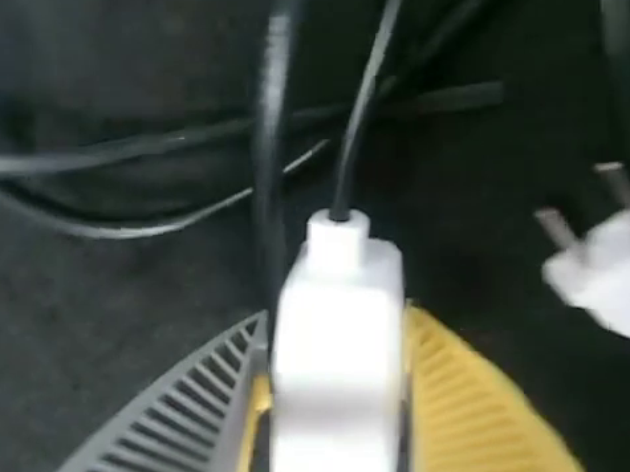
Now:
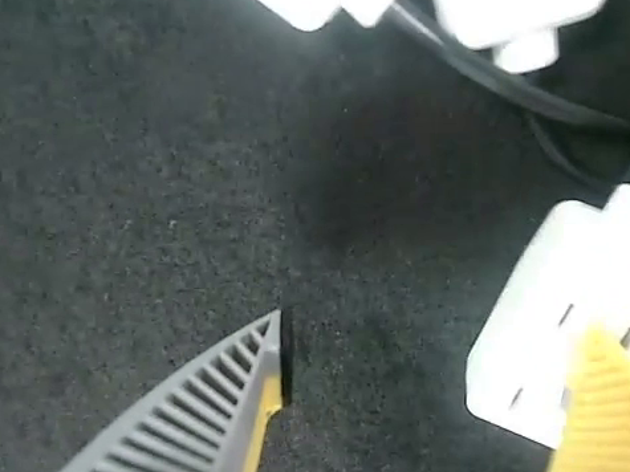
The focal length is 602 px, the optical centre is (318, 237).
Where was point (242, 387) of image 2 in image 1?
on the gripper
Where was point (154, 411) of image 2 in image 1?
on the gripper
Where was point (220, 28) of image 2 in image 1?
out of view
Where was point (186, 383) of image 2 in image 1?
on the gripper
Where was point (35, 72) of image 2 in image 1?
out of view
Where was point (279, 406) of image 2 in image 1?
on the gripper
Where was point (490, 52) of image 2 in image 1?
out of view
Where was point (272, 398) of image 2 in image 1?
on the gripper
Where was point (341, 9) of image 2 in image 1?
out of view
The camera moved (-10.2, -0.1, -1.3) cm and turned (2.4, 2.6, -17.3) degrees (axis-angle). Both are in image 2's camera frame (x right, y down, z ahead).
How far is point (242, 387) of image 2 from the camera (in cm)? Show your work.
In image 1: it moves with the camera, so can't triangulate
Estimated depth ≈ 10.8 cm
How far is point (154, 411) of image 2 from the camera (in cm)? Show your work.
In image 1: it moves with the camera, so can't triangulate
Estimated depth ≈ 9.6 cm
